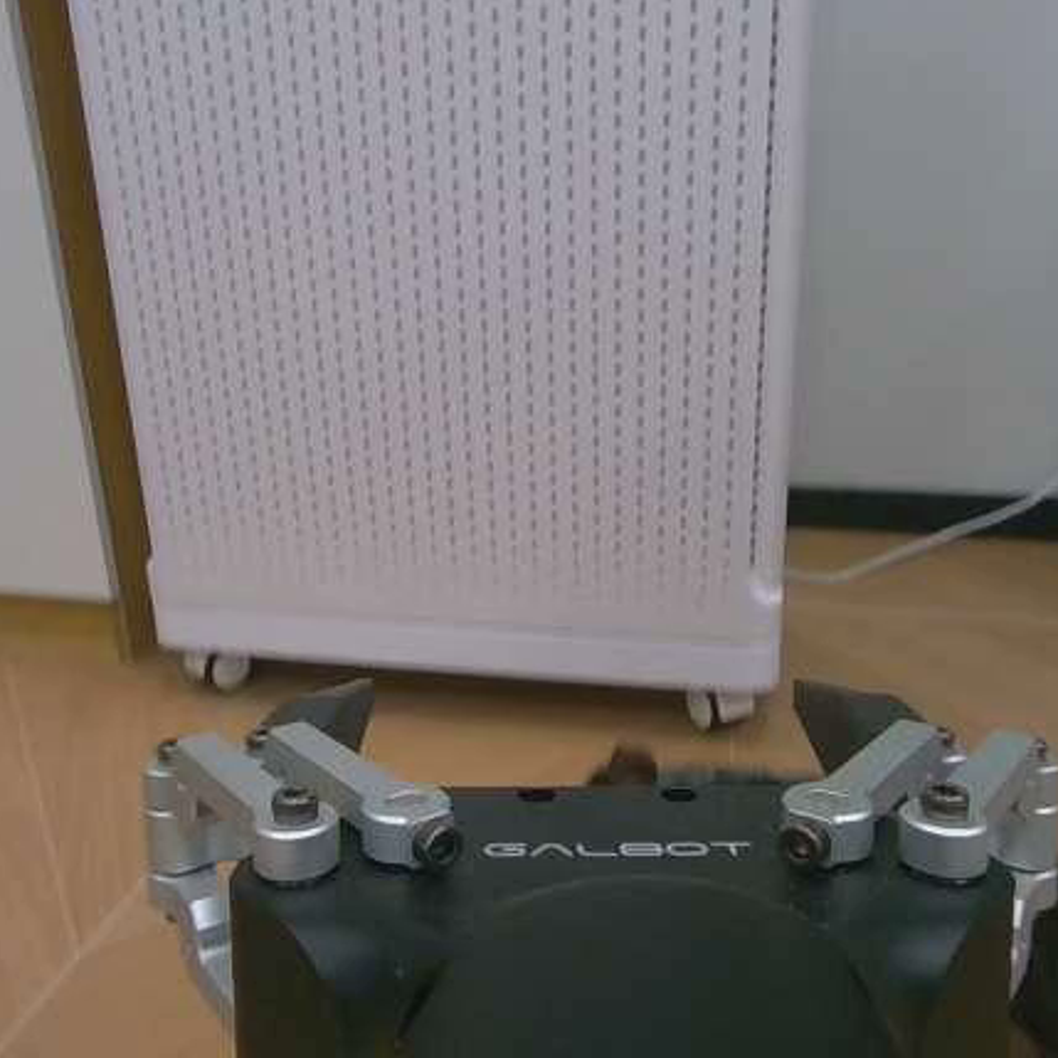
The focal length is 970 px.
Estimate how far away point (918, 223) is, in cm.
115.5
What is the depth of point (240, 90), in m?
0.73
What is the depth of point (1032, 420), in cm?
119.5
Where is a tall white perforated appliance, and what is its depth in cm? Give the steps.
Location: (447, 139)
Opposite edges: (114, 282), (795, 282)
Span in the image = 795 - 114 = 681 px
Physical span ≈ 54.8 cm
Distance from the camera = focal length × physical span / span in the image = 970 × 54.8 / 681 = 78.1 cm
